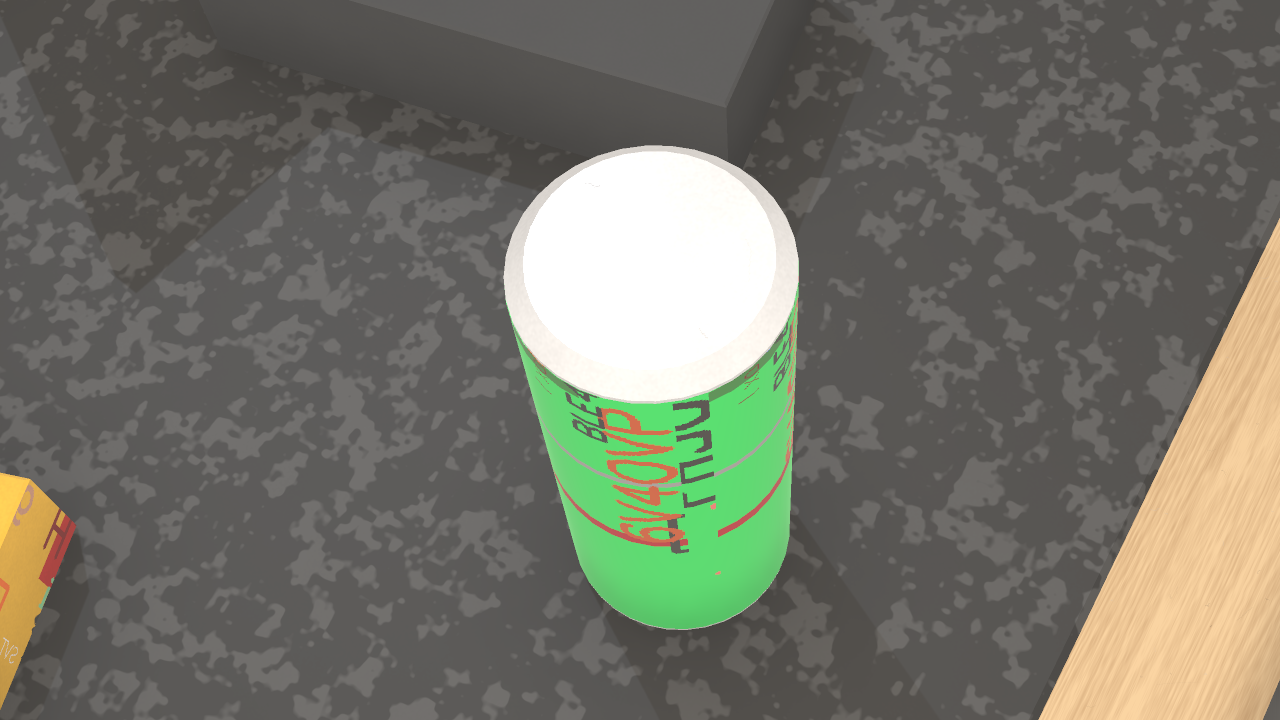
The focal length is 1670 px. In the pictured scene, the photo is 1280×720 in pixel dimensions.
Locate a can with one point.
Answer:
(663, 375)

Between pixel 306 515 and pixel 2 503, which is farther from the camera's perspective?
pixel 306 515

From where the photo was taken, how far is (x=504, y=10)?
437mm

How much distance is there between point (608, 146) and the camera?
458 mm

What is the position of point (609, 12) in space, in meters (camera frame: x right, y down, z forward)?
(-0.008, -0.090, 0.435)

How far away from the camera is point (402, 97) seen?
1.566ft

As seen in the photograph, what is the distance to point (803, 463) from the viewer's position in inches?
16.58

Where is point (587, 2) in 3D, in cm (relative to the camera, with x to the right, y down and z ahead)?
(-1.4, -9.3, 43.7)

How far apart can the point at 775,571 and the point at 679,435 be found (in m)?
0.11

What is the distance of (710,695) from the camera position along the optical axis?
0.40 metres

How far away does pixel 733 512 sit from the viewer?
342 mm

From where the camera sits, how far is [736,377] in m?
0.29

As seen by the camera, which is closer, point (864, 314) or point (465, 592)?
point (465, 592)

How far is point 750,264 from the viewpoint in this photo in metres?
0.29

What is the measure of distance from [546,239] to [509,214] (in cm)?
16.4

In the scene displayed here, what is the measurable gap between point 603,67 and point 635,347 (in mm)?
157

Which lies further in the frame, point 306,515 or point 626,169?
point 306,515
